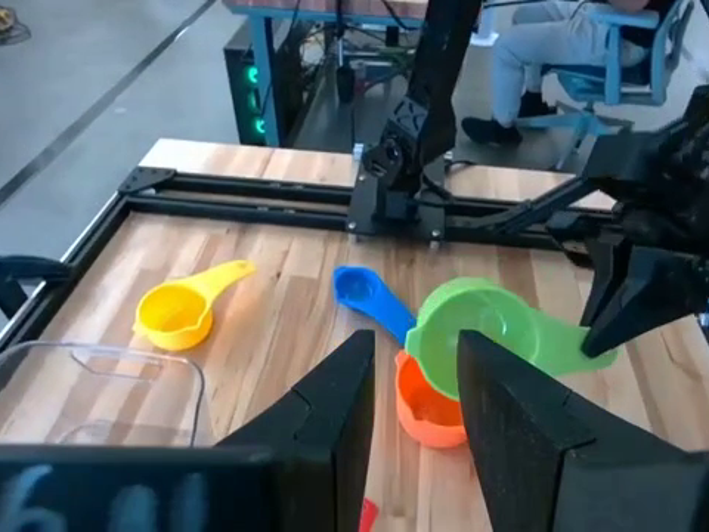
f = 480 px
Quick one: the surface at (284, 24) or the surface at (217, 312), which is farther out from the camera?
The surface at (284, 24).
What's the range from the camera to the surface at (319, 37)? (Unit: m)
2.546 m.
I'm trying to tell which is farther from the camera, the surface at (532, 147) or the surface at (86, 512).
The surface at (532, 147).
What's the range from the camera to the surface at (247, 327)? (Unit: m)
0.534 m.
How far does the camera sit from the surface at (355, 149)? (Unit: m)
0.741 m.
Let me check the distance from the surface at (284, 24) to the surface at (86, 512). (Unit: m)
2.096 m.
